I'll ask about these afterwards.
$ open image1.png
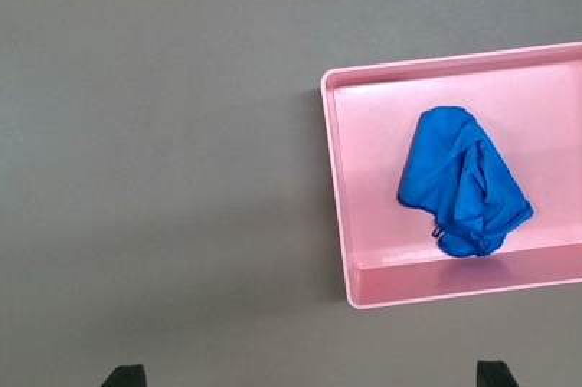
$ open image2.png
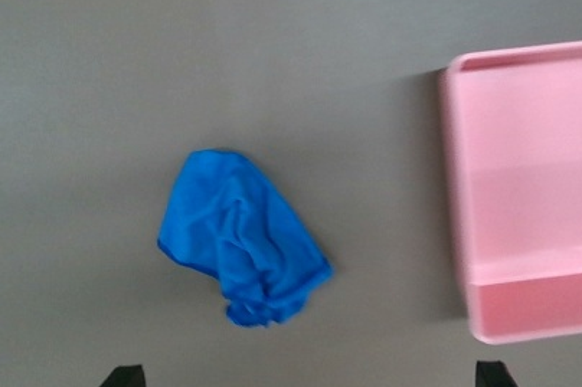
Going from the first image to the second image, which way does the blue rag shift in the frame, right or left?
Left

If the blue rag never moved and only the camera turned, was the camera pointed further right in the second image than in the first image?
Yes

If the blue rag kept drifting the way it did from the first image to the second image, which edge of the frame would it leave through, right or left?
Left

